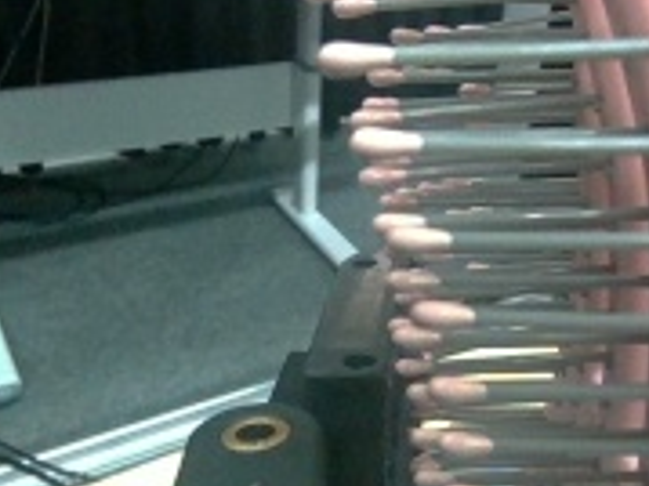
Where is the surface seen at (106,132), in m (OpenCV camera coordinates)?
(-0.431, -0.222, 1.699)

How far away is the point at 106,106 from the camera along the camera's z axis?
167.1 cm

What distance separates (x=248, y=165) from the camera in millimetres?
2239

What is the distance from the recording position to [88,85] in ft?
5.377

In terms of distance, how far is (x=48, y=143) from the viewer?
1.659m

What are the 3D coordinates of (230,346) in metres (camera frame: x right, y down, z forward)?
(-0.175, 0.201, 1.559)

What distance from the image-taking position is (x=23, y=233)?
1890 millimetres

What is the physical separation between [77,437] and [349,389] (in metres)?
1.359

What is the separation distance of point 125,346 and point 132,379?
0.099 m

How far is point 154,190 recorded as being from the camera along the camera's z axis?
2.086m

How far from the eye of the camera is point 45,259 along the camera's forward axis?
180.6 cm

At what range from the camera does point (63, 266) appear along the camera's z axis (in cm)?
178.0

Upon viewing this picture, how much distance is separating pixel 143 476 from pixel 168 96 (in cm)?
133.2

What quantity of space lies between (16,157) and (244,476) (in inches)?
66.44

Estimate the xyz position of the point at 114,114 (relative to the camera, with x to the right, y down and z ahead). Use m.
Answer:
(-0.414, -0.257, 1.688)

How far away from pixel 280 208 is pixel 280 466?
1.947 metres

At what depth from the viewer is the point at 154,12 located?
175.5cm
